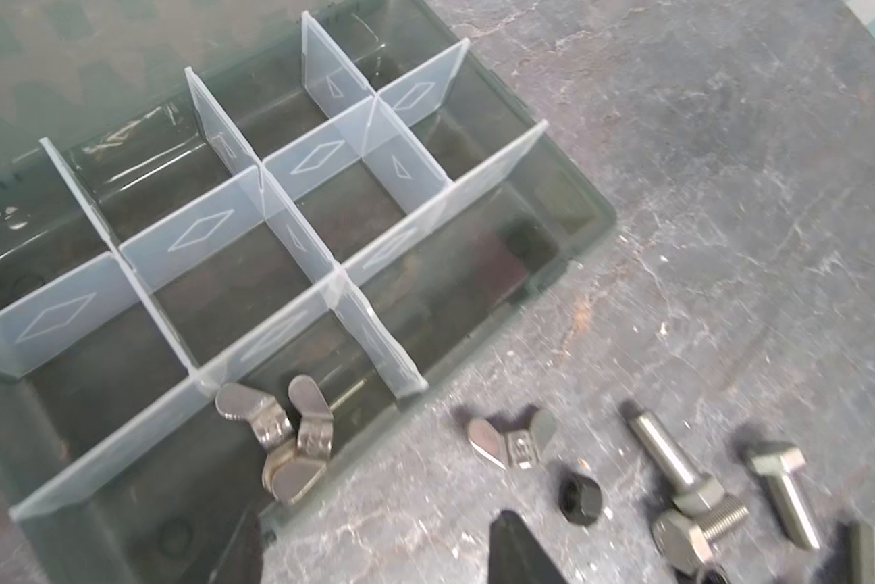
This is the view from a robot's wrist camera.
1. Does the straight-line distance between the gripper's fingertips and the bolts exceed 6 inches?
Yes.
2. The box located at (x=77, y=569) doesn't move. Which way, right or left, does the bolts need to travel in the image to reach it?
Left.
3. Pretend the robot grabs the bolts and brings it to the loose wing nut. Does the gripper carry it left or right in the frame?
Left.
4. To bring the black nuts to the box located at (x=77, y=569), is the motion to the right or to the left in the image?
Left.
5. Tell me whether the box located at (x=77, y=569) needs to go down or up in the image to reach the loose wing nut.
Up.
6. Along the gripper's pointing axis, does a displacement of 1.7 inches bring the fingertips beyond the plane level with the black nuts?
No.
